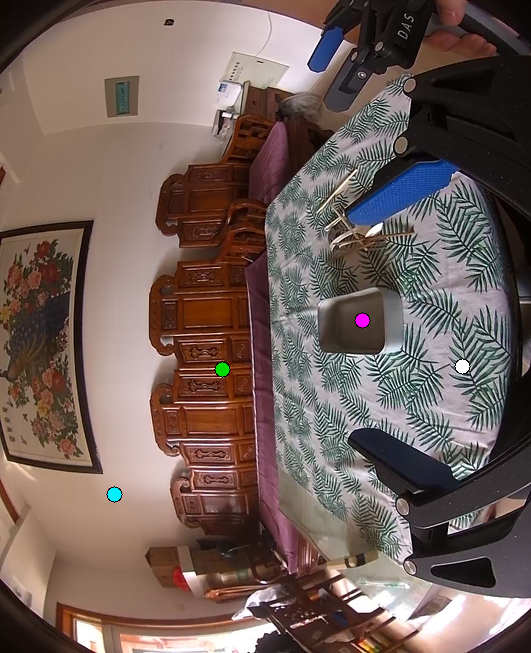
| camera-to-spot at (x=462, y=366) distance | 0.3 m |
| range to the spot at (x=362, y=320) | 0.5 m |
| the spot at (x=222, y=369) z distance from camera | 1.6 m |
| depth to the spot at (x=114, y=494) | 1.3 m |
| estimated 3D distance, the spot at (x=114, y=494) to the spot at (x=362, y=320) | 2.0 m |
